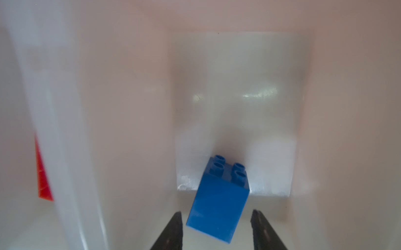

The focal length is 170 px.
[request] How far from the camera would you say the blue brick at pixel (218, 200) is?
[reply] Looks like 108 mm.
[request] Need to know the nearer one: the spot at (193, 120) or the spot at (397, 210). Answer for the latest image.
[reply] The spot at (397, 210) is closer.
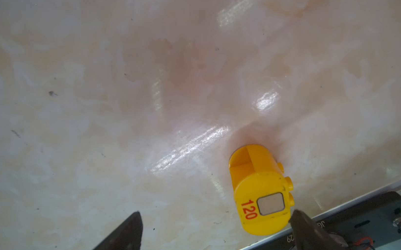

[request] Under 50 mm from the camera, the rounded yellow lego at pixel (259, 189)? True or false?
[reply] False.
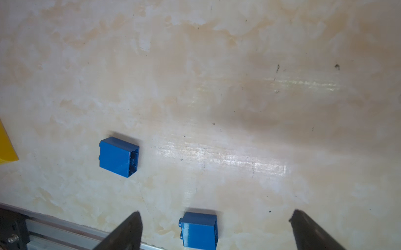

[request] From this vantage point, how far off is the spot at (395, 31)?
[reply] It's roughly 108 mm from the lens.
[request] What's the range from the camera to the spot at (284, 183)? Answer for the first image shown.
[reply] Somewhere near 131 mm.
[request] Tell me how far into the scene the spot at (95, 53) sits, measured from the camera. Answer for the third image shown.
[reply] I'd say 191 mm.
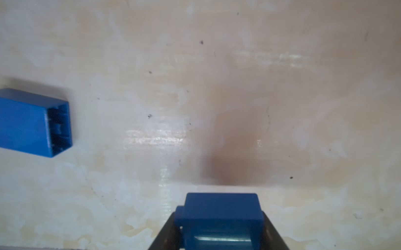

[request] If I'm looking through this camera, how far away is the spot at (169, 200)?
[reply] 133 mm from the camera.
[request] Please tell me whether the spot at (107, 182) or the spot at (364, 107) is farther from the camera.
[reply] I think the spot at (107, 182).
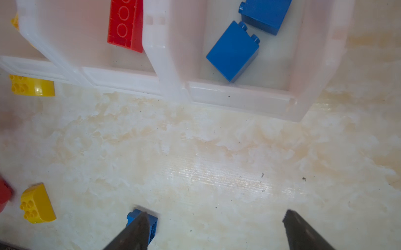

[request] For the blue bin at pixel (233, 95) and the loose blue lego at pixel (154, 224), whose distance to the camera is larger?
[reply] That's the loose blue lego.
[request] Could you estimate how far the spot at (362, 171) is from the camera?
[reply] I'd say 157 mm.
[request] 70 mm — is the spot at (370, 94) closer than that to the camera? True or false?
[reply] False.
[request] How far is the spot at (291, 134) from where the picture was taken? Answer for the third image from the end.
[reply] Looks like 145 mm.
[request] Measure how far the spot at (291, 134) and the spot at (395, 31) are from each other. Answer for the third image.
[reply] Approximately 101 mm.
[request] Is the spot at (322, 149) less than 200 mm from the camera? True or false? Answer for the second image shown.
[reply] True.
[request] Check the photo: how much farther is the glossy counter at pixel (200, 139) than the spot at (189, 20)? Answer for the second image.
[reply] 32 mm.
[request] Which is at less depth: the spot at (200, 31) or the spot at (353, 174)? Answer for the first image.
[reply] Closer: the spot at (353, 174)
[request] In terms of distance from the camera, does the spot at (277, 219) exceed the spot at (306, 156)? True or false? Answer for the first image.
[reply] True.
